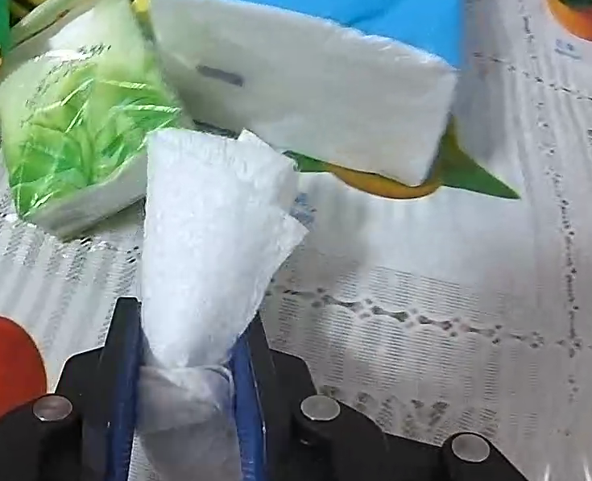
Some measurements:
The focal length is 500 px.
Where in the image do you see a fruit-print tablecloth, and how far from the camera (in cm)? (579, 204), 16.5 cm
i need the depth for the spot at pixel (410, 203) From the lens, the spot at pixel (410, 203) is about 15.7 cm away.
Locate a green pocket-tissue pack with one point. (80, 115)
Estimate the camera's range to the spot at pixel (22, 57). Measured from the camera, the spot at pixel (22, 57) is 13.3 cm away.
